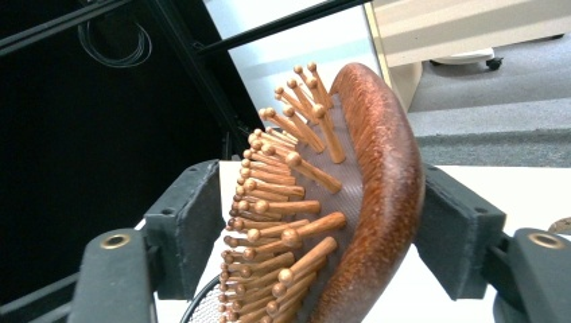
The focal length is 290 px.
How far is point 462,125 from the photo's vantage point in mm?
1264

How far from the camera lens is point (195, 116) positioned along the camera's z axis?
1506 mm

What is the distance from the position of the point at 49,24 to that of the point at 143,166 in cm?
62.0

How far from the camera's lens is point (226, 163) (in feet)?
1.897

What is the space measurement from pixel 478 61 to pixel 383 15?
28.27 inches

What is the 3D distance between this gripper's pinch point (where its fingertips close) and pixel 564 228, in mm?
256

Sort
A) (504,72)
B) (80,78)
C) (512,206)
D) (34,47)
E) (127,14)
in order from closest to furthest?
(512,206) → (34,47) → (80,78) → (127,14) → (504,72)

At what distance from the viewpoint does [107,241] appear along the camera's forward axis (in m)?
0.073

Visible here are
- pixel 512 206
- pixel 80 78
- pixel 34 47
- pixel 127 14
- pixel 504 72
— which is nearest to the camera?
pixel 512 206

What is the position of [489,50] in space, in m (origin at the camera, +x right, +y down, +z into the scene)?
(1.024, -0.557, 1.444)

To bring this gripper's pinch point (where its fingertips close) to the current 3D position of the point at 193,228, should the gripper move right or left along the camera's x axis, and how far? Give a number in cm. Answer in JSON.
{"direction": "left", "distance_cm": 3.6}

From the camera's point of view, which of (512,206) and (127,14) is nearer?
(512,206)

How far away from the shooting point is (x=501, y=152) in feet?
3.532

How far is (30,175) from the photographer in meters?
1.019

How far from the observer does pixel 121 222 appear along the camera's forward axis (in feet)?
4.183

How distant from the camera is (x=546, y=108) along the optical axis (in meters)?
1.140

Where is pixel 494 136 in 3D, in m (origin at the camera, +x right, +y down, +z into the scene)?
(0.831, -0.100, 1.143)

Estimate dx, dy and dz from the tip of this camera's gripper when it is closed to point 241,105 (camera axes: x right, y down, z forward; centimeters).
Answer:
(-22.0, -28.9, 134.4)

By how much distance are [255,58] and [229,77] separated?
248 mm

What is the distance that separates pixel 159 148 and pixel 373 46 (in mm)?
1070

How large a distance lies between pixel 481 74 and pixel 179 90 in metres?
1.521

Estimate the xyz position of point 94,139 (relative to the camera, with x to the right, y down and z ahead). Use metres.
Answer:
(-0.768, -0.093, 1.179)

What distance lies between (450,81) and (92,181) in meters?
1.780

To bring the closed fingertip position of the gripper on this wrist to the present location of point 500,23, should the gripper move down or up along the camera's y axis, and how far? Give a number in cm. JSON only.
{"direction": "up", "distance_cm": 48.3}

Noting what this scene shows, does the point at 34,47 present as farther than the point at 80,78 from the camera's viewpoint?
No

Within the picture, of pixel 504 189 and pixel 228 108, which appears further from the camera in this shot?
pixel 228 108

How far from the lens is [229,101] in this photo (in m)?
1.463
